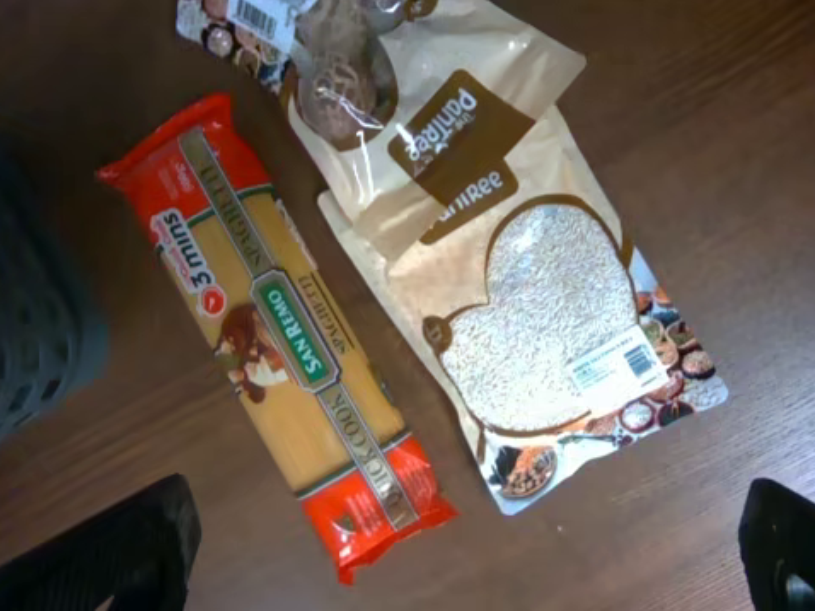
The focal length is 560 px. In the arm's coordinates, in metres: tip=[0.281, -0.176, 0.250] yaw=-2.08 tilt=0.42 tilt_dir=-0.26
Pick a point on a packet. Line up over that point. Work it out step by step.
Packet: pixel (190, 176)
Spot straight below the gripper: (516, 353)
Gap right in the picture ≈ -0.202 m
Gap up in the picture ≈ 0.108 m
Picture right, in the arm's axes = (cos(yaw), sin(yaw)) = (cos(-2.08), sin(-2.08)) = (-0.487, -0.873)
Picture up, in the arm's axes = (-sin(yaw), cos(yaw)) = (0.873, -0.487)
Move = gap right · picture right + gap up · picture up = -0.202 · (-0.487, -0.873) + 0.108 · (0.873, -0.487) = (0.193, 0.124) m
New position = tip + move = (0.281, -0.176) + (0.193, 0.124) = (0.474, -0.052) m
Distance to move = √(0.193² + 0.124²) = 0.229 m
Already lined up (within 0.02 m)? 0.229 ≥ 0.02, so no
